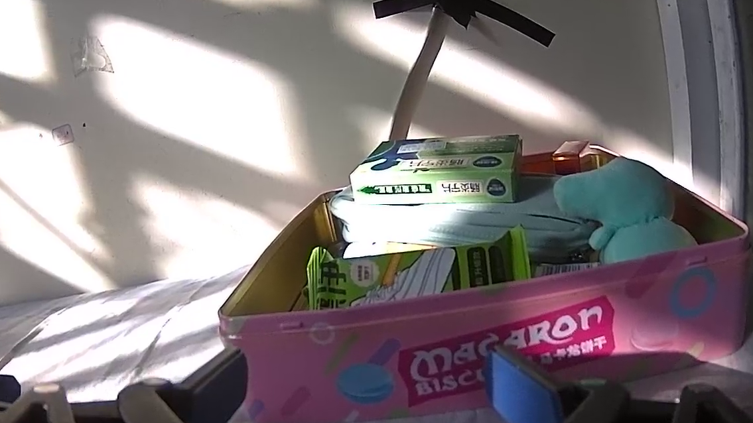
For a person standing where the camera is and facing the same way, which hand, right or left, is farther from the teal plush toy? Left.
Suppose the light blue pouch stays put and the teal plush toy gets nudged toward it. Seen from the camera, does the teal plush toy slide left or right? Left.
